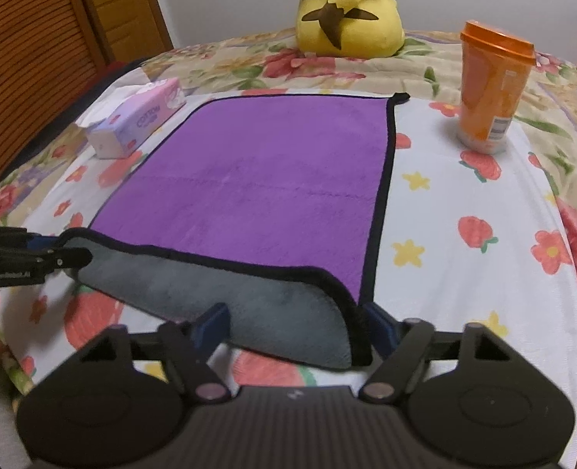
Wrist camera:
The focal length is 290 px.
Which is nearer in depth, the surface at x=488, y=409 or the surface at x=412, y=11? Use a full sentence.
Between the surface at x=488, y=409 and the surface at x=412, y=11, the one more in the foreground is the surface at x=488, y=409.
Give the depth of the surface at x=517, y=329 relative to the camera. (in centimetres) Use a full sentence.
The surface at x=517, y=329 appears at a camera distance of 13.5 centimetres.
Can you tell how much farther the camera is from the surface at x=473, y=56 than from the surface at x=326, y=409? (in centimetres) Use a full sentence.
The depth of the surface at x=473, y=56 exceeds that of the surface at x=326, y=409 by 13.5 centimetres.
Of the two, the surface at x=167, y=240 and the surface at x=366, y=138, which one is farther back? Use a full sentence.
In terms of distance to the camera, between the surface at x=167, y=240 and the surface at x=366, y=138 the larger belongs to the surface at x=366, y=138.
